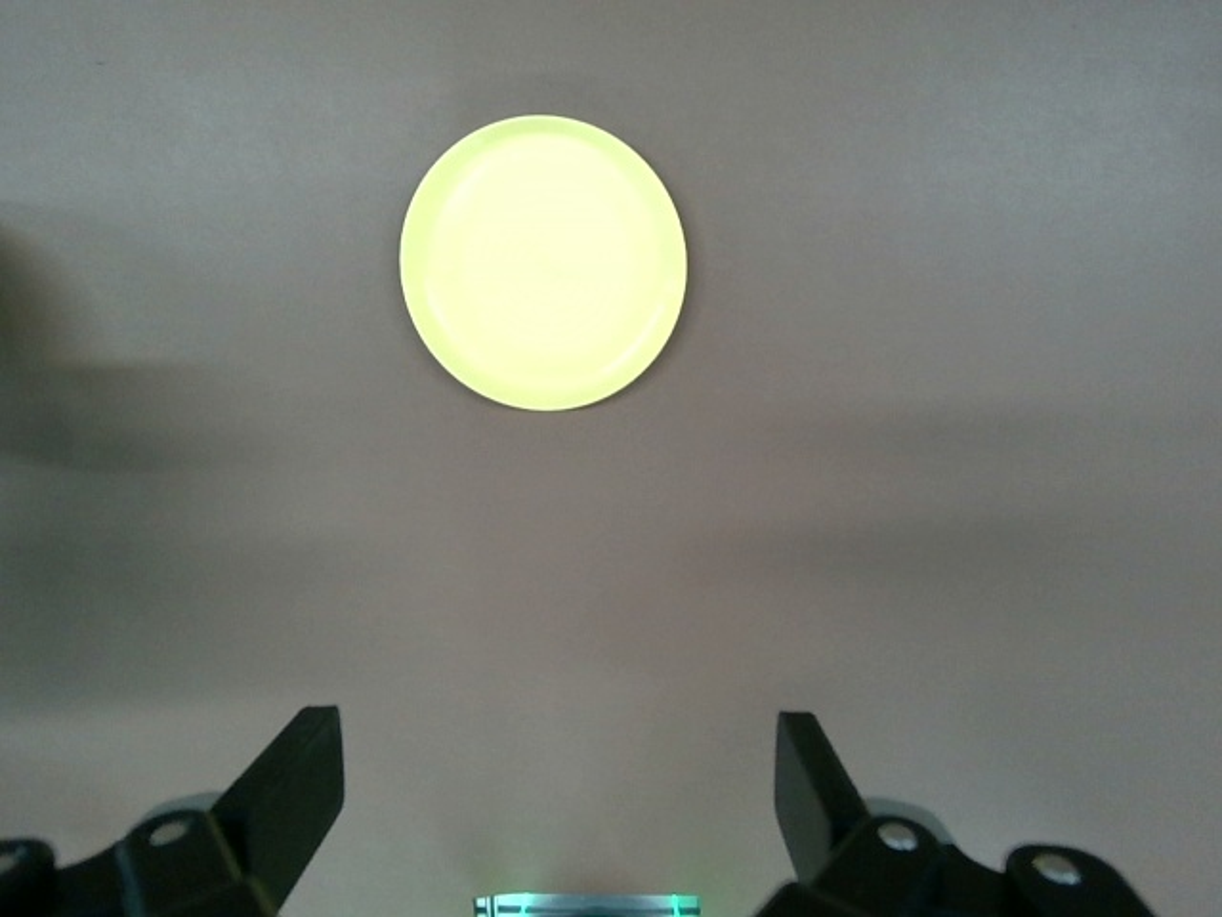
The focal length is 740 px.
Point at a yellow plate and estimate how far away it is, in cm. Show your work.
Position in the image: (545, 262)
Opposite edges: (543, 115), (543, 409)
Apparent size = 409 - 115 = 294 px
True size ~ 18.7 cm
Depth = focal length * true size / apparent size = 740 * 18.7 / 294 = 47.1 cm
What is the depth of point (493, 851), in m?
0.598
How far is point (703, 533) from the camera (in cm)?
53.4
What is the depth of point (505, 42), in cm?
46.0
